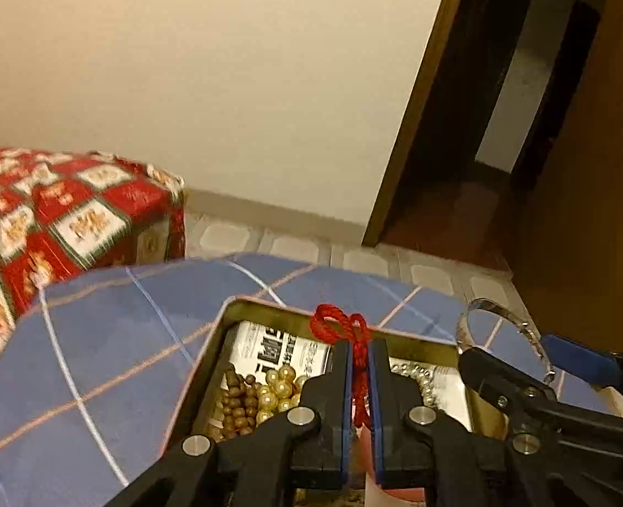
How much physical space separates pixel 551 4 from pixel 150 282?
334.4 cm

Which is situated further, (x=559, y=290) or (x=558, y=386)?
(x=559, y=290)

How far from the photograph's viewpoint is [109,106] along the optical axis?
46.05 inches

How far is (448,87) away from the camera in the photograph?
237.7 centimetres

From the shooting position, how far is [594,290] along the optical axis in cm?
91.8

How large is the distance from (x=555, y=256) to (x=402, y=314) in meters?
1.31

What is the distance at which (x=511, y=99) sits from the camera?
2.34 meters

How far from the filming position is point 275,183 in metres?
1.35

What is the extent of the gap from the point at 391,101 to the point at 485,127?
1968mm

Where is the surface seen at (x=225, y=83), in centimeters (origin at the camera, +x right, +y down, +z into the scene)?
(-33.4, -62.3, 111.8)

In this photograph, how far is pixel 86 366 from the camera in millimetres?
193

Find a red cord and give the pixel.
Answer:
(339, 328)

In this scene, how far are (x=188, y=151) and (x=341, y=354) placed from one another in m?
1.36

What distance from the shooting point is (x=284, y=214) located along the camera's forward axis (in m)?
1.43

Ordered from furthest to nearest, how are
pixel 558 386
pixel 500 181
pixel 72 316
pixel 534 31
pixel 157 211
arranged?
pixel 500 181 → pixel 534 31 → pixel 157 211 → pixel 558 386 → pixel 72 316

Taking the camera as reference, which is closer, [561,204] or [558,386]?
[558,386]

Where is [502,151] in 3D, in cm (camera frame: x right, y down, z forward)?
(172.6, -96.1, 264.7)

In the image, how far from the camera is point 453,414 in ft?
0.71
